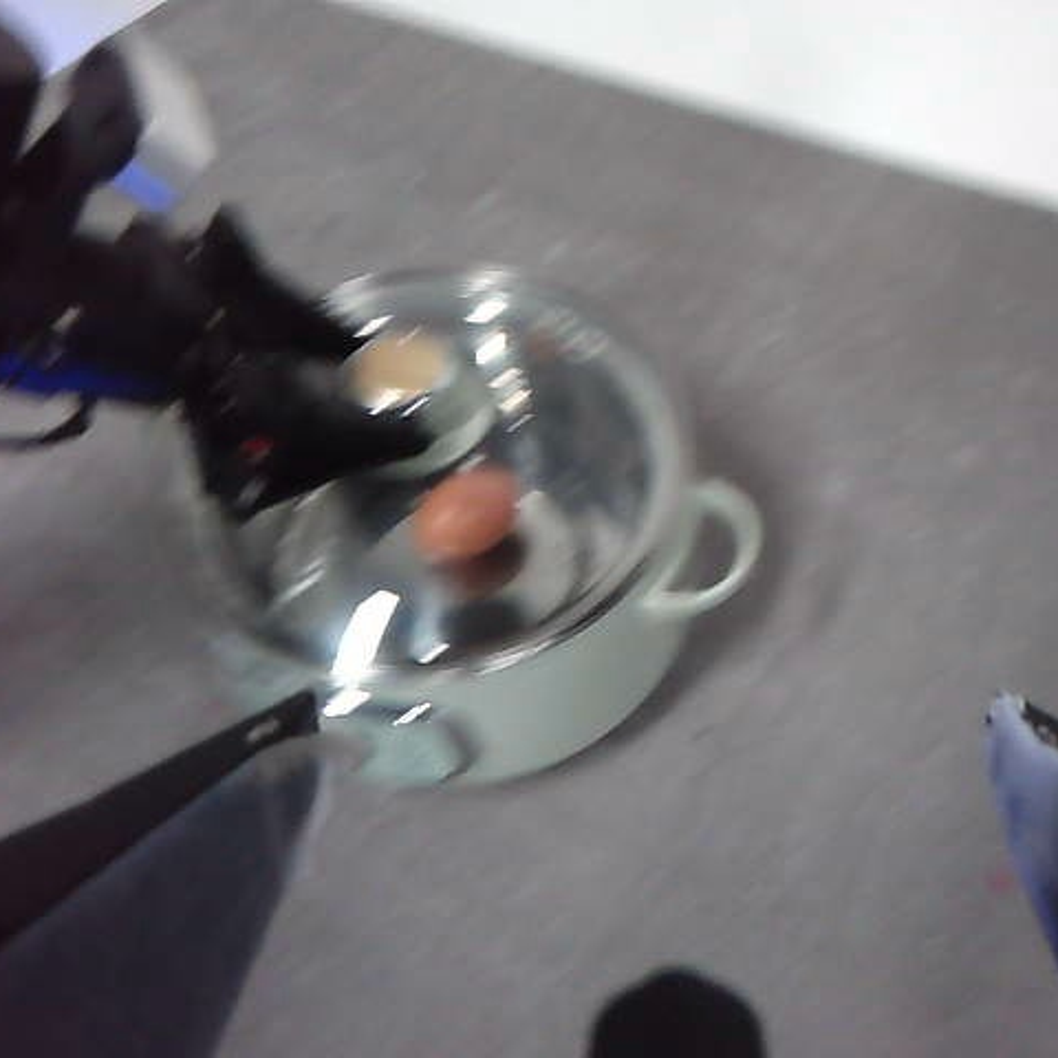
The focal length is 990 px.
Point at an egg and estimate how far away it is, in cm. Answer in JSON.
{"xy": [463, 516], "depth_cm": 46.5}
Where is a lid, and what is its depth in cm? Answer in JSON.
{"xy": [552, 402], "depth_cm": 54.3}
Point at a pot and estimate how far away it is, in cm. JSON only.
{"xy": [479, 671], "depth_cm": 39.9}
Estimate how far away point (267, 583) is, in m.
0.498
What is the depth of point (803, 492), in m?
0.621
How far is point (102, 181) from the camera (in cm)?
33.4
